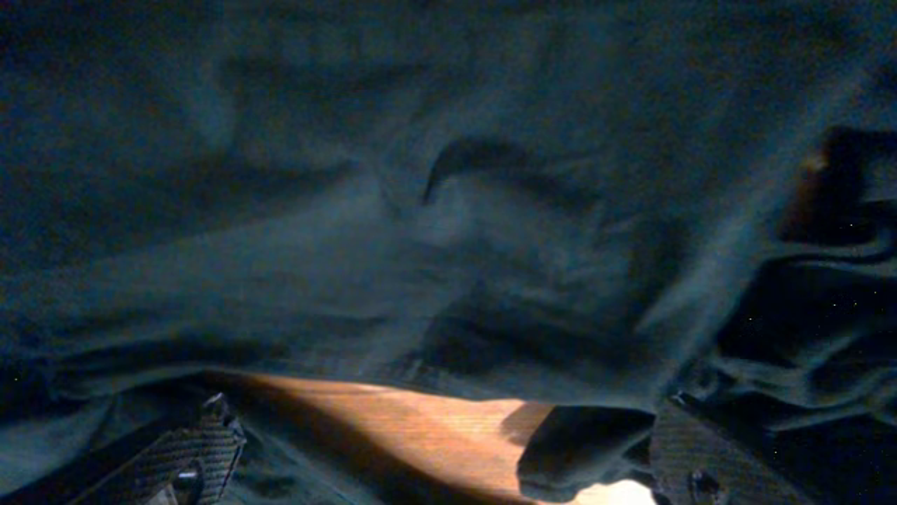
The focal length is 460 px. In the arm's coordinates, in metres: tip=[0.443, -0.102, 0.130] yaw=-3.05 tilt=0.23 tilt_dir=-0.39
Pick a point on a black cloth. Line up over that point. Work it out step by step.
Black cloth: at (437, 197)
Going straight down, the gripper lands at: (505, 234)
Gap right in the image ≈ -0.034 m
Gap up in the image ≈ 0.017 m
Image right, in the arm's axes = (cos(yaw), sin(yaw)) = (cos(-3.05), sin(-3.05)) = (-0.996, -0.091)
Image up, in the arm's axes = (-sin(yaw), cos(yaw)) = (0.091, -0.996)
Move = gap right × image right + gap up × image up = -0.034 × (-0.996, -0.091) + 0.017 × (0.091, -0.996) = (0.035, -0.014) m
Target = tip + move = (0.443, -0.102) + (0.035, -0.014) = (0.478, -0.116) m
Length of the move = √(0.035² + (-0.014)²) = 0.038 m
Lined up before moving (within 0.02 m)? 0.038 ≥ 0.02, so no
